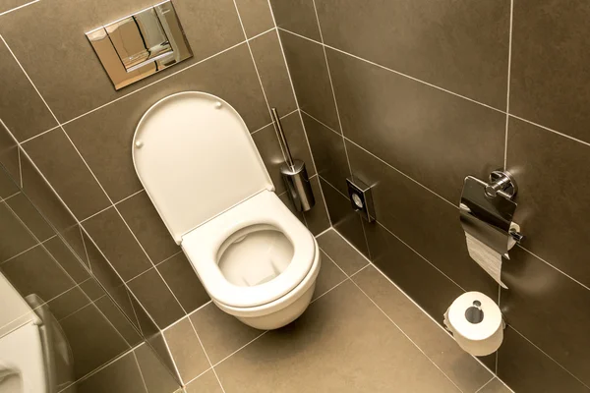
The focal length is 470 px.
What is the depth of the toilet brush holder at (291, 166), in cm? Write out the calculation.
Edge pixels: (275, 107), (304, 212)
Actual span ≈ 40.8 cm
Span in the image = √((304 − 275)² + (212 − 107)²) = 109 px
Depth = focal length × actual span / span in the image = 470 × 40.8 / 109 = 175.9 cm
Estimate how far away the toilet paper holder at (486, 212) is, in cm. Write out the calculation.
Edge pixels: (500, 170), (500, 254)
Actual span ≈ 17.8 cm
Span in the image = 254 − 170 = 84 px
Depth = focal length × actual span / span in the image = 470 × 17.8 / 84 = 99.6 cm
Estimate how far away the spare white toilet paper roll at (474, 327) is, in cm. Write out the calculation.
Edge pixels: (474, 291), (474, 356)
Actual span ≈ 15.9 cm
Span in the image = 356 − 291 = 65 px
Depth = focal length × actual span / span in the image = 470 × 15.9 / 65 = 115.0 cm
